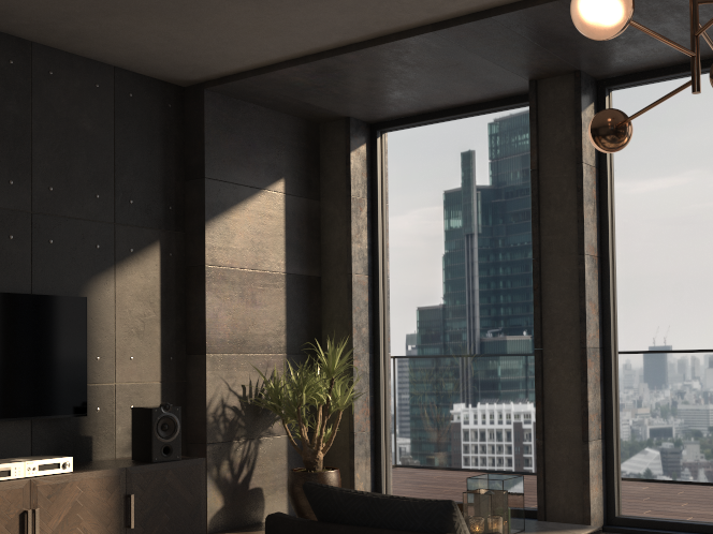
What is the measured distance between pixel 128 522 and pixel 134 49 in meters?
2.83

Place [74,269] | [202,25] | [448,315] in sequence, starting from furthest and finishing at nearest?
1. [448,315]
2. [74,269]
3. [202,25]

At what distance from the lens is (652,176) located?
20.0ft

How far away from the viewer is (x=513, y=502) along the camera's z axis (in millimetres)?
4304

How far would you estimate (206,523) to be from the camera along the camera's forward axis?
20.8 feet

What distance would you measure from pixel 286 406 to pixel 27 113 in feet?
8.24

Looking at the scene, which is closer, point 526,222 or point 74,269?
point 74,269

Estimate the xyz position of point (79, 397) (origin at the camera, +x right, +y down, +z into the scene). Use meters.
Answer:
(-1.65, 0.79, 5.78)

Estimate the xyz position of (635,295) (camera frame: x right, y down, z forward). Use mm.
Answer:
(1826, 185, 6105)

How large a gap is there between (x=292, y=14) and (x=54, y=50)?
5.17 ft

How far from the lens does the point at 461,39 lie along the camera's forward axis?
18.4 feet

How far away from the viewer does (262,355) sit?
22.5ft

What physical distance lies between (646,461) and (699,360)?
2.44ft

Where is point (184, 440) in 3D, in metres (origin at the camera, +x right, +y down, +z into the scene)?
(-1.17, 1.18, 6.49)

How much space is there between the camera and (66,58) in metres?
6.02

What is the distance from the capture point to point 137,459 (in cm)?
580

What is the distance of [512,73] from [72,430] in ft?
11.7

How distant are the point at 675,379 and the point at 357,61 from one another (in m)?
2.84

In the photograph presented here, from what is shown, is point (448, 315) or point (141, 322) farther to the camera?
point (448, 315)

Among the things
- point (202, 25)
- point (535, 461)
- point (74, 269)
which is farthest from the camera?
point (535, 461)

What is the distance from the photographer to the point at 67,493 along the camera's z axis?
5148mm

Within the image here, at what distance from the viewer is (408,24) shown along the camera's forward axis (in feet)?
18.0

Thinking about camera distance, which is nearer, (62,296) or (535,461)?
(62,296)
